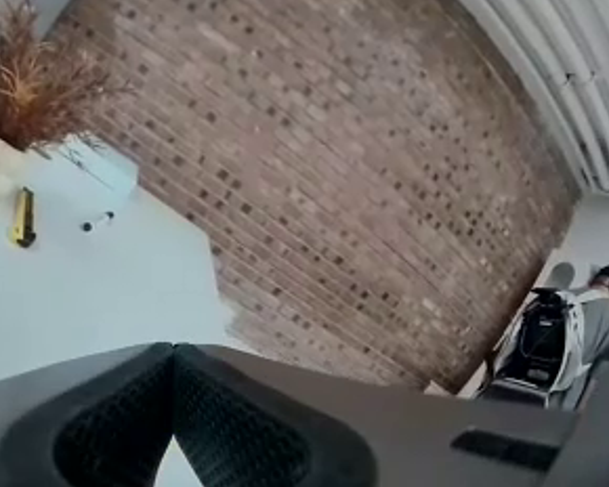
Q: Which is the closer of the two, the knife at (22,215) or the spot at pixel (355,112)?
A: knife at (22,215)
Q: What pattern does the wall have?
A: It has a brick pattern with scattered darker bricks.
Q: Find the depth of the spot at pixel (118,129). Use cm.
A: 111
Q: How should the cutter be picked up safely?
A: Grip it by its handle and keep clear of the end where the blade comes out.
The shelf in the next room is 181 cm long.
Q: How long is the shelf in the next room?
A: The shelf in the next room is 181 cm long.
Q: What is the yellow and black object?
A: It looks like a utility knife.
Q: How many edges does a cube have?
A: Twelve edges
